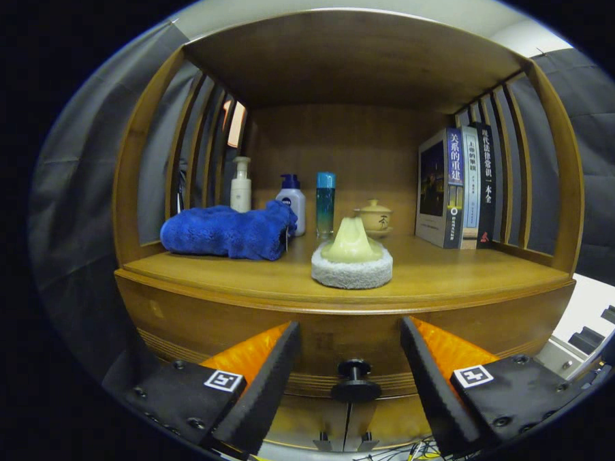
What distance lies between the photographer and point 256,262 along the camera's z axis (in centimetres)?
26.4

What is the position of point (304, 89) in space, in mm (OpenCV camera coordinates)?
(-27, -375, 423)

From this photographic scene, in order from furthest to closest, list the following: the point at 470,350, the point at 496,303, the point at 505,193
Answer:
the point at 505,193
the point at 496,303
the point at 470,350

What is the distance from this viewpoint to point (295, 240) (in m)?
0.41

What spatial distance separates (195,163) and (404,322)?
40.5 cm

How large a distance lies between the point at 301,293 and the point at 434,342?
11.1cm

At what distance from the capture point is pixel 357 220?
0.21m

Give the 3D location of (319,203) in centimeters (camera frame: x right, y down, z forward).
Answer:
(2.4, -6.4, 45.7)

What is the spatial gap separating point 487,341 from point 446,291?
0.274 ft

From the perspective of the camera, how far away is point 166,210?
0.30 meters

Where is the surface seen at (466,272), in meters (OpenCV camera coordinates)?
(0.179, 0.055, 0.203)

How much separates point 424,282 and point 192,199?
1.246ft

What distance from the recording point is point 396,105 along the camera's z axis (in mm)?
456

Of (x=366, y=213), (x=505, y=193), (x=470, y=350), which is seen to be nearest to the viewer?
(x=470, y=350)

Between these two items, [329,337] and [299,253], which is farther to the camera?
[299,253]

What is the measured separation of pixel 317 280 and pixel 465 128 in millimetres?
391

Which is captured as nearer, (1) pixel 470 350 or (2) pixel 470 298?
(1) pixel 470 350

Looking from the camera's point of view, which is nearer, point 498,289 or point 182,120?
point 498,289

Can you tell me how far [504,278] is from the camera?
16.6 centimetres

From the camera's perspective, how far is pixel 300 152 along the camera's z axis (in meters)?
0.52

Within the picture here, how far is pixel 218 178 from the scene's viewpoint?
440 mm

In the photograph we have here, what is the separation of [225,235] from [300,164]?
343 mm

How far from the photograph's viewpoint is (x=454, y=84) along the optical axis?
0.28 meters
